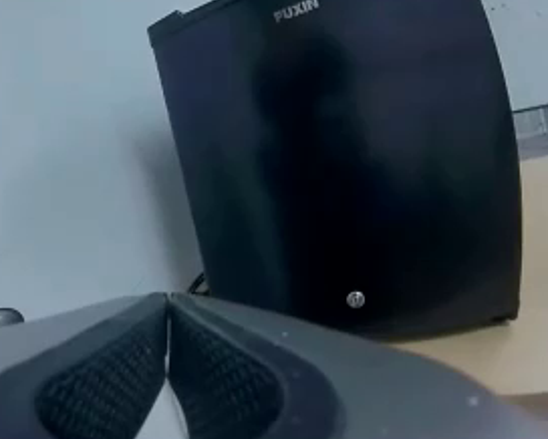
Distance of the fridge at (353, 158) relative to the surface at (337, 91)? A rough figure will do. 8 cm
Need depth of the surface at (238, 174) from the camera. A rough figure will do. 40 cm
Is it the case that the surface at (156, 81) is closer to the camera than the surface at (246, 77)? nope
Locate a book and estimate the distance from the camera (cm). not visible
